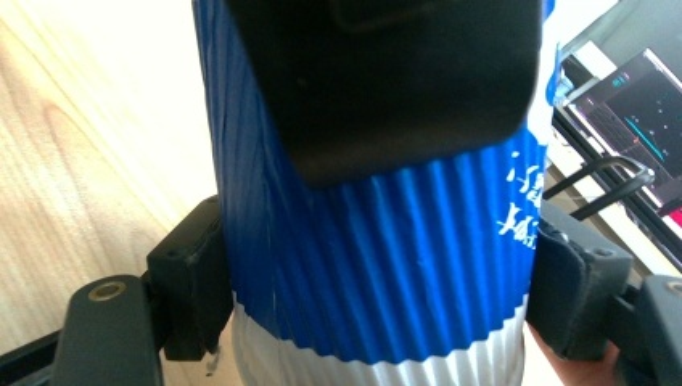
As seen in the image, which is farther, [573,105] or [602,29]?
[602,29]

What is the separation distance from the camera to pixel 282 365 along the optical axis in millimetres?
62

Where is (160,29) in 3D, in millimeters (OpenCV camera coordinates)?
(-104, -94, 200)

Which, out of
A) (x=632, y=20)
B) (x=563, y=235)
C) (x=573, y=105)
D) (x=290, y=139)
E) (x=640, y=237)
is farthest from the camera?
(x=632, y=20)

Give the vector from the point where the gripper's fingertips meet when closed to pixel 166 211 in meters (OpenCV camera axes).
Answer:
(-0.073, 0.000, 0.017)

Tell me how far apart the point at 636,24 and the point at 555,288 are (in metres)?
5.298

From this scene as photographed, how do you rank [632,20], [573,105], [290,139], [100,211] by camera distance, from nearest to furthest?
1. [290,139]
2. [100,211]
3. [573,105]
4. [632,20]

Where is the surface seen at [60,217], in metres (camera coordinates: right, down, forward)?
(-0.084, 0.008, 0.105)

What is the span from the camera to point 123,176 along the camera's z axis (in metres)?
0.127

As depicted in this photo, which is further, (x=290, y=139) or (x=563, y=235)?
(x=563, y=235)

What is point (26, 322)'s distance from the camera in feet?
0.280

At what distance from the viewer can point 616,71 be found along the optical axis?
1496 mm

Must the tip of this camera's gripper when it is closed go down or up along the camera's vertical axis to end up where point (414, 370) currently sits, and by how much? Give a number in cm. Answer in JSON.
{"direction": "down", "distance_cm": 2.3}

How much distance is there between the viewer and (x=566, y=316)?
0.068m

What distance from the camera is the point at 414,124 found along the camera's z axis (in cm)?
4.3

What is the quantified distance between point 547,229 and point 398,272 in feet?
0.140

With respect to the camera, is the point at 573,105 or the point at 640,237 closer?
the point at 640,237

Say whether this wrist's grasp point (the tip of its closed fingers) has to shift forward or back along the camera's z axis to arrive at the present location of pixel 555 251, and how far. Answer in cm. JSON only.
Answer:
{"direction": "back", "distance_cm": 4.2}

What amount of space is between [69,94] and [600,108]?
6.345ft

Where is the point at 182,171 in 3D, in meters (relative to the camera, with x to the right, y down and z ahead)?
(-0.066, -0.009, 0.147)

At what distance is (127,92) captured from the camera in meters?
0.154

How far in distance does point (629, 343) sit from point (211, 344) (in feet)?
0.256

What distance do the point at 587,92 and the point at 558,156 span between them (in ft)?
1.512

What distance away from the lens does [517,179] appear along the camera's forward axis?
0.051m

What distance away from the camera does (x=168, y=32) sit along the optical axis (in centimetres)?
20.3

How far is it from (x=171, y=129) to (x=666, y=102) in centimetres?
196.0

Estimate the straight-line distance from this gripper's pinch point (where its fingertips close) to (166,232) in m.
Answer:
0.072
